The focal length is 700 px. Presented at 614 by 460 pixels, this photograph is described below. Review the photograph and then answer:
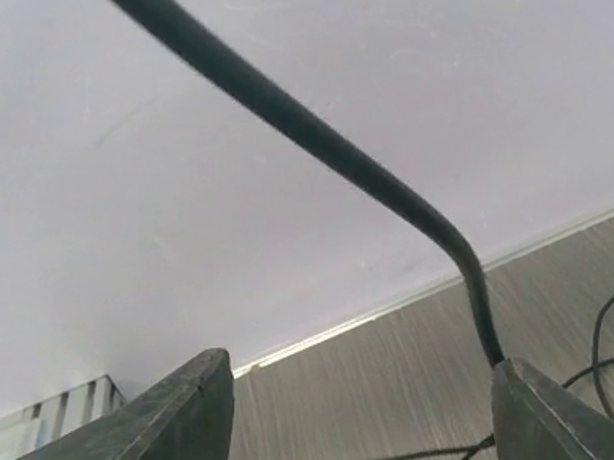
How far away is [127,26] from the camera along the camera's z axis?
0.568 metres

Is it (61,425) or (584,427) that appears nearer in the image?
(584,427)

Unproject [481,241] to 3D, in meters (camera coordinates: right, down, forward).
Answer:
(0.180, 0.012, 0.697)

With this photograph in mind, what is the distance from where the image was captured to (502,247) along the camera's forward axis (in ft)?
2.309

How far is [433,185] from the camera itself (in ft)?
2.171

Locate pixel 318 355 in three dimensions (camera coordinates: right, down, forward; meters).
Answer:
(0.012, 0.110, 0.604)

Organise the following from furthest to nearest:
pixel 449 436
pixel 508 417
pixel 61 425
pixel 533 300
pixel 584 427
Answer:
pixel 61 425 > pixel 533 300 > pixel 449 436 > pixel 508 417 > pixel 584 427

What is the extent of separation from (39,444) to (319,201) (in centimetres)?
34.3

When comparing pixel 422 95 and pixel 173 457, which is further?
pixel 422 95

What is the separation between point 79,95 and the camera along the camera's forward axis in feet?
1.923

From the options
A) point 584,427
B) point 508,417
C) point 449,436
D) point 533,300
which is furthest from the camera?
point 533,300

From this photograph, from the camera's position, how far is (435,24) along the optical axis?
0.597 meters

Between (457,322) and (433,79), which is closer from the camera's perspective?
(457,322)

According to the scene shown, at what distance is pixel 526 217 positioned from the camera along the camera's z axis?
692 mm

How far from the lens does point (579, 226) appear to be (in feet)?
2.013

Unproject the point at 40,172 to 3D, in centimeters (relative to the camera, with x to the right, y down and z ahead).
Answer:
(-22.0, -4.7, 60.9)

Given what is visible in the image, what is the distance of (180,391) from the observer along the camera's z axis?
117 mm

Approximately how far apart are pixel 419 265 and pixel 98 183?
312 mm

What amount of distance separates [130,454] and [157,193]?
21.75 inches

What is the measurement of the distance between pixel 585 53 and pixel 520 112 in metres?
0.078

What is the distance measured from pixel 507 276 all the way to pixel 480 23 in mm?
220

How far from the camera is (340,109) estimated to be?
24.34 inches

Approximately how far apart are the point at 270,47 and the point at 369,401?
298 millimetres
